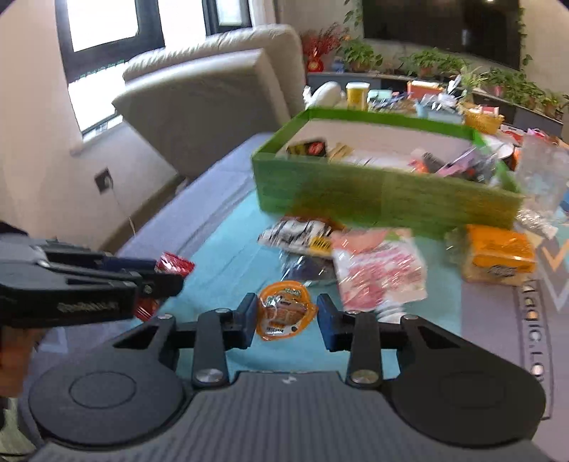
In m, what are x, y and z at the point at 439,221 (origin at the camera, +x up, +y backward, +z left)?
(0.015, -0.219, -0.143)

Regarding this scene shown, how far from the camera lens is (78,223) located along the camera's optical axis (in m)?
0.84

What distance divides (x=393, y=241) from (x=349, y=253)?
0.04 meters

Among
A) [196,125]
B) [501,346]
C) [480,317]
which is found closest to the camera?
[501,346]

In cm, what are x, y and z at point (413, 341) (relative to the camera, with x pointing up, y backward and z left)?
(-3.2, -7.1, -3.9)

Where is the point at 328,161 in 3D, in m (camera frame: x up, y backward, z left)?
(0.067, -0.224, -0.036)

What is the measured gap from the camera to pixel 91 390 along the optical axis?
4.1cm

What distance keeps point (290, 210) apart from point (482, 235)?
0.19m

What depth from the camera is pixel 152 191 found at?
122.7cm

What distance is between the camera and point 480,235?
0.594ft

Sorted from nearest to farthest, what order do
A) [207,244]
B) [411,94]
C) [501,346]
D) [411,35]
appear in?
[501,346]
[207,244]
[411,94]
[411,35]

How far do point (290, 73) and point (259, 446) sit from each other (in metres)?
0.72

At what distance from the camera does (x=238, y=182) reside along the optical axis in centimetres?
35.1

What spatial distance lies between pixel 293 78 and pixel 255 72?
0.531ft

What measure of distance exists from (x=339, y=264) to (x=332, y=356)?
0.07 meters

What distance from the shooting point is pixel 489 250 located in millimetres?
168

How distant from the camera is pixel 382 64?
74.29 inches

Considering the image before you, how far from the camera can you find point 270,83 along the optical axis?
0.53 metres

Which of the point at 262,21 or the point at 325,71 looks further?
the point at 325,71

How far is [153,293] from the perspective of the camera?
141 mm

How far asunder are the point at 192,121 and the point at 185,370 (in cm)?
69.3

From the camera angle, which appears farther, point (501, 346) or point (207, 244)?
point (207, 244)

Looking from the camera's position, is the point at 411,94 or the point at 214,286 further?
the point at 411,94
